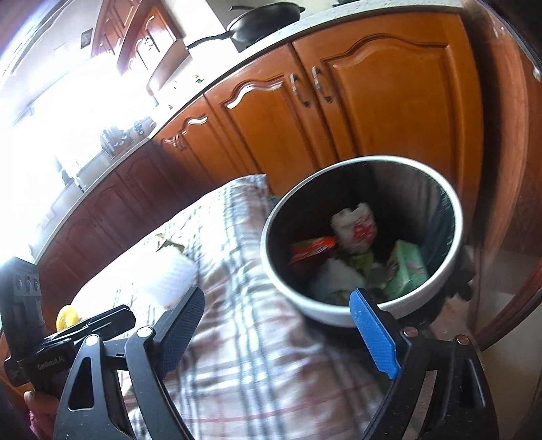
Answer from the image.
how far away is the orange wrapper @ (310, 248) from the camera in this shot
238 mm
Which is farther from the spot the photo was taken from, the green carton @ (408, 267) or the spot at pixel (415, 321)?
The green carton @ (408, 267)
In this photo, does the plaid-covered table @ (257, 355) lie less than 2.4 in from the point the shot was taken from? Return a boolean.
False
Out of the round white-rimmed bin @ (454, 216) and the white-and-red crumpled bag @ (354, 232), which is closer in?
The round white-rimmed bin
